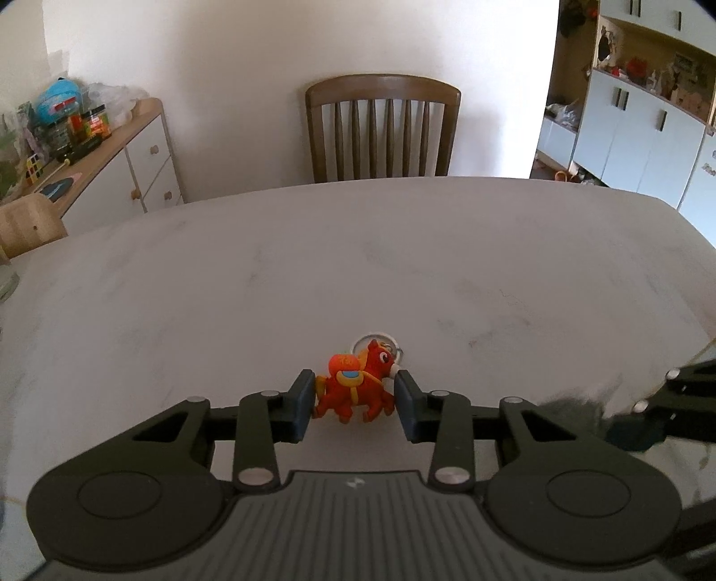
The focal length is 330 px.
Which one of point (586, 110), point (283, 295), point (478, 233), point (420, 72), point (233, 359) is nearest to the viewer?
point (233, 359)

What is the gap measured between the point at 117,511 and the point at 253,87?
3.158ft

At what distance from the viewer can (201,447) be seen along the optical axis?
0.08 metres

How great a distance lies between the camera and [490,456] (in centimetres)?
14.6

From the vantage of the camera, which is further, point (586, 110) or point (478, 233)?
point (586, 110)

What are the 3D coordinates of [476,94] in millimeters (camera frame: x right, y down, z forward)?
(393, -658, 894)

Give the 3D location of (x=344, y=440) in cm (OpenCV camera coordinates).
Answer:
(-0.5, 7.1, 15.7)

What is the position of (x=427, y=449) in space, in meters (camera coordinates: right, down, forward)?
(0.036, 0.076, 0.153)

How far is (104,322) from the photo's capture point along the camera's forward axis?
20.6 cm

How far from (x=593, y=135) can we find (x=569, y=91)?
0.68 meters

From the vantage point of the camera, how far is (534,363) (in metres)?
0.19

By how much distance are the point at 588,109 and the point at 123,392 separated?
2.75 m

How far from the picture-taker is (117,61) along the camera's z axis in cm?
55.4

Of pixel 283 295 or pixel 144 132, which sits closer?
pixel 283 295

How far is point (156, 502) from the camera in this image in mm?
46

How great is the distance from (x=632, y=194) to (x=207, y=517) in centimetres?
62.6

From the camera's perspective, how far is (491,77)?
0.85 metres

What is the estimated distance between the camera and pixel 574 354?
18.9 cm

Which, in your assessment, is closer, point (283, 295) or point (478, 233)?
point (283, 295)

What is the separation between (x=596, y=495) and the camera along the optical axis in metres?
0.04

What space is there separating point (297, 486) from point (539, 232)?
1.030ft

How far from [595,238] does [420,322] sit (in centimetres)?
24.1

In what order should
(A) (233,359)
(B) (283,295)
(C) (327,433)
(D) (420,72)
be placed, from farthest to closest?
(D) (420,72), (B) (283,295), (A) (233,359), (C) (327,433)
